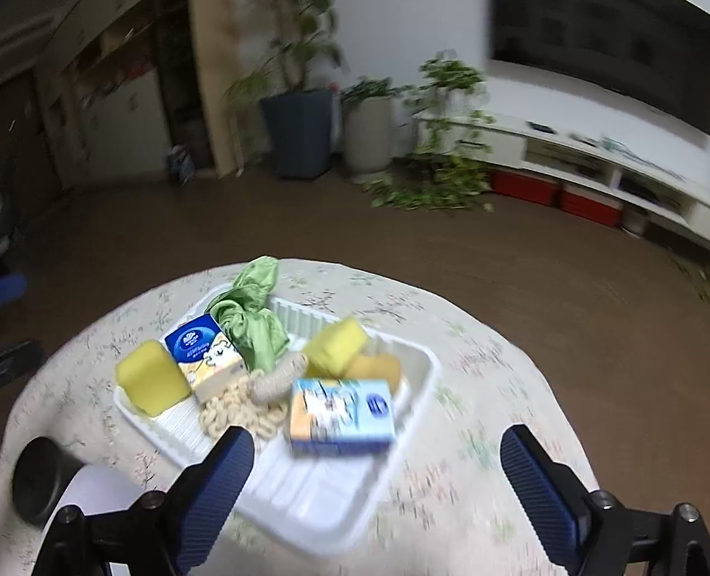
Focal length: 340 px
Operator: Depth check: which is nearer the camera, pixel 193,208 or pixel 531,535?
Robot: Pixel 531,535 is the nearer one.
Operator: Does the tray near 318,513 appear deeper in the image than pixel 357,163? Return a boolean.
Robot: false
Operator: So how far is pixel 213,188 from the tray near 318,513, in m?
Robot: My estimate is 2.205 metres.
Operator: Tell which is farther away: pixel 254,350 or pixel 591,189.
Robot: I think pixel 591,189.
